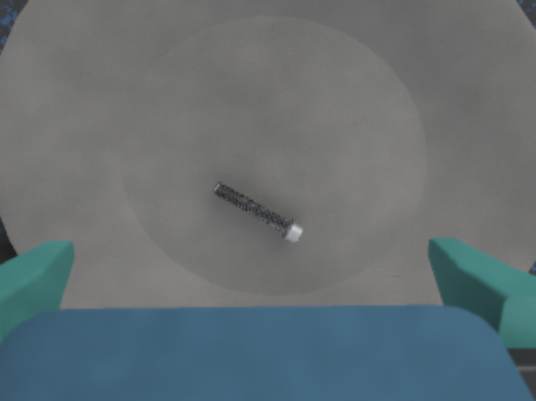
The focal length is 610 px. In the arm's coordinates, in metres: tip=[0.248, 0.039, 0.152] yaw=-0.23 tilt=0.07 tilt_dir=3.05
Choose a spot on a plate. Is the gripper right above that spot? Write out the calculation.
Plate: at (272, 101)
Going straight down, the gripper lands at: (267, 134)
Error right in the picture ≈ 0.002 m
Error up in the picture ≈ 0.014 m
Picture right, in the arm's axes = (cos(yaw), sin(yaw)) = (cos(-0.23), sin(-0.23)) = (0.974, -0.228)
Picture up, in the arm's axes = (-sin(yaw), cos(yaw)) = (0.228, 0.974)
Move = error right · picture right + error up · picture up = 0.002 · (0.974, -0.228) + 0.014 · (0.228, 0.974) = (0.005, 0.013) m
New position = tip + move = (0.248, 0.039) + (0.005, 0.013) = (0.253, 0.052) m
Distance to move = √(0.005² + 0.013²) = 0.014 m
Lined up (within 0.02 m)? 0.014 < 0.02, so yes
